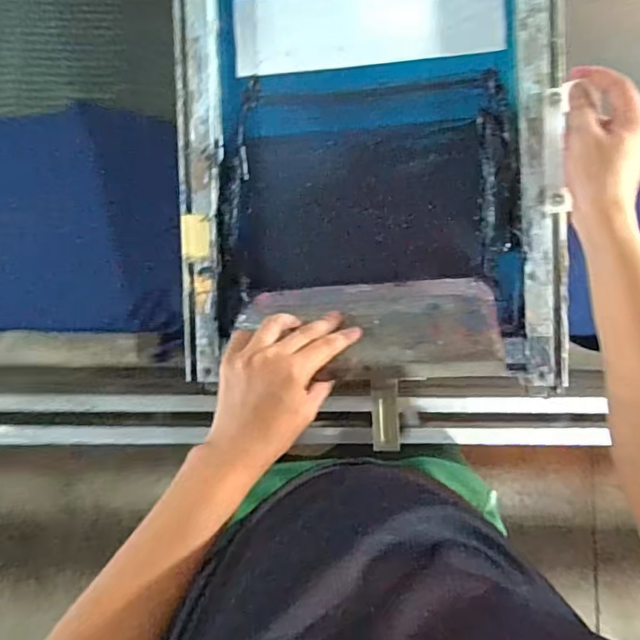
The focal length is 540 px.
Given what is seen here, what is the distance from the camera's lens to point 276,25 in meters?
0.562

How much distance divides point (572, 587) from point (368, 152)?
4.259 feet

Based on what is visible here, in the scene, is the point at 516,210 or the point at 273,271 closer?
the point at 516,210

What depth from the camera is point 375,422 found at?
55.8 centimetres

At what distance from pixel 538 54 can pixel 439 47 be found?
10.3 centimetres

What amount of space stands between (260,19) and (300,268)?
0.910ft

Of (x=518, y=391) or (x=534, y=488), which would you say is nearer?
(x=518, y=391)

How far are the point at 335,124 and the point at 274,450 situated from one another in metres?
0.344

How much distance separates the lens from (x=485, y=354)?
46.6 centimetres

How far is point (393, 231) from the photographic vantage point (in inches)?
22.56

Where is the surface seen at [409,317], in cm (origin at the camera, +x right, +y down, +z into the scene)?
(8.7, -0.4, 51.5)

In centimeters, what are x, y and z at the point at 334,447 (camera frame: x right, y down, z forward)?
(1.6, 13.1, 58.3)

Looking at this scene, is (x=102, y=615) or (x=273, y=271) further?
(x=273, y=271)

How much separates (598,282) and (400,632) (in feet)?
0.991

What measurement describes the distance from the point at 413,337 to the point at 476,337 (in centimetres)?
5.6

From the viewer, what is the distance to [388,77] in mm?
561

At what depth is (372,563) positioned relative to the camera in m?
0.326

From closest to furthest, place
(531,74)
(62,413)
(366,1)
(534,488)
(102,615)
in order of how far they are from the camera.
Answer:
(102,615), (531,74), (366,1), (62,413), (534,488)

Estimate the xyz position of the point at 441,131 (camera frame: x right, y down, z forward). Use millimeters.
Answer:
(127, -197, 537)

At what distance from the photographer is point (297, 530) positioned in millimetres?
382

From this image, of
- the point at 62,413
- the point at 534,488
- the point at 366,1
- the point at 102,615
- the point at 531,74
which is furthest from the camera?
the point at 534,488

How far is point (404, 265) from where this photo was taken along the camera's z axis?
0.575 m

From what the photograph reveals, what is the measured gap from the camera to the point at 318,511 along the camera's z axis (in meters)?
0.400
